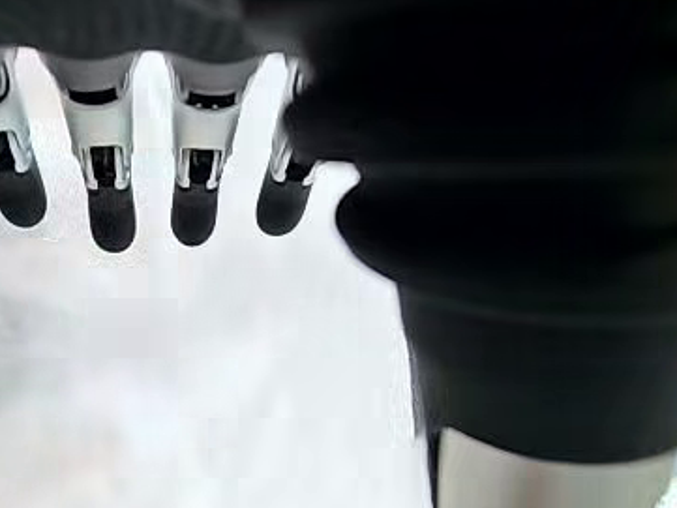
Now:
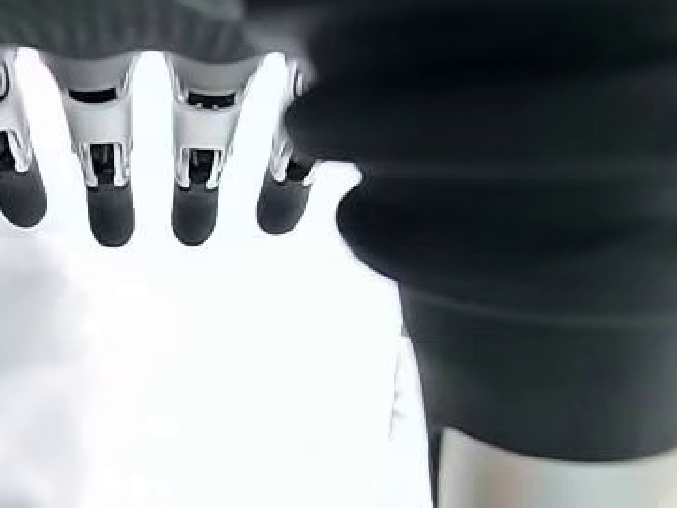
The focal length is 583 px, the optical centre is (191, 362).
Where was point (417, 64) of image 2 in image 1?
on the gripper
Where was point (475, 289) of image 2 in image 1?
on the gripper
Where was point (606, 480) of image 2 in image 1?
on the gripper
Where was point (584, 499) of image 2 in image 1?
on the gripper
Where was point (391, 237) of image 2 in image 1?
on the gripper
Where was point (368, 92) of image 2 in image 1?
on the gripper
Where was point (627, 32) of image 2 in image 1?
on the gripper
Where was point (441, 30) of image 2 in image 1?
on the gripper
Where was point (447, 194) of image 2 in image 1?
on the gripper
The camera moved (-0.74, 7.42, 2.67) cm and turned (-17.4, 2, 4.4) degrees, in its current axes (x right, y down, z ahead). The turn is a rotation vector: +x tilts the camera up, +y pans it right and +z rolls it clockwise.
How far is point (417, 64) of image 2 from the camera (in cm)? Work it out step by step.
Same point in image 1: it moves with the camera, so can't triangulate
Depth ≈ 5.7 cm
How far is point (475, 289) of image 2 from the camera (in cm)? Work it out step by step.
Same point in image 1: it moves with the camera, so can't triangulate
Depth ≈ 6.4 cm
